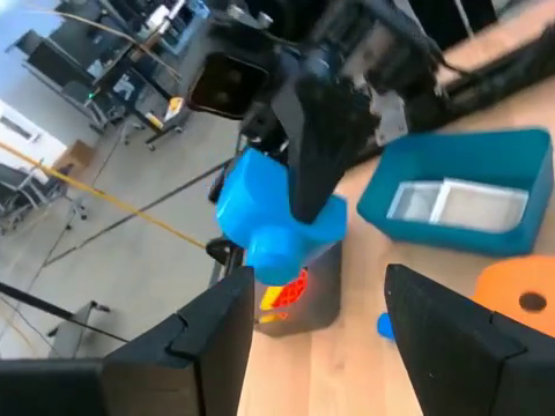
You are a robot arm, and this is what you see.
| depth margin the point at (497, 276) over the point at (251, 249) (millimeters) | 110 |
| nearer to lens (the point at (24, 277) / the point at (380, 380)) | point at (380, 380) |
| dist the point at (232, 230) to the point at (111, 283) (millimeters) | 3358 |
